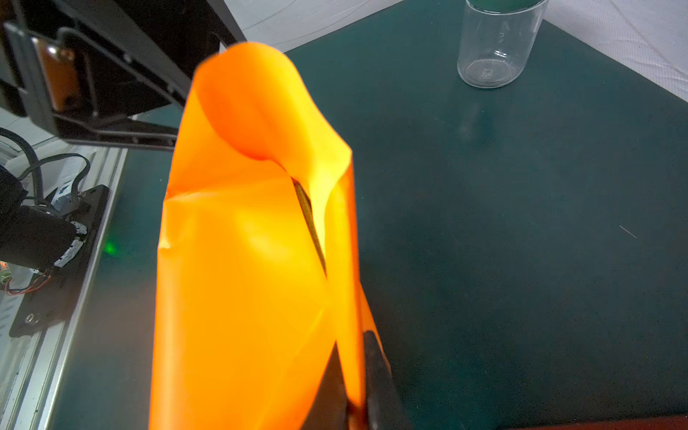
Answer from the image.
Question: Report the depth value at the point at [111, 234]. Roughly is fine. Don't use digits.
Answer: Thirty-five centimetres

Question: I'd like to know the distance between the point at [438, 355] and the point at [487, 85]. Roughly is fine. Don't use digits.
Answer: Thirty-one centimetres

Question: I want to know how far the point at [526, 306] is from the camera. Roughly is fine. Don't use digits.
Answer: Twenty centimetres

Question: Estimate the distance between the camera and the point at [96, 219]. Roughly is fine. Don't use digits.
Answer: Thirty-five centimetres

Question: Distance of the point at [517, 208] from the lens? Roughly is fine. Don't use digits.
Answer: Twenty-four centimetres

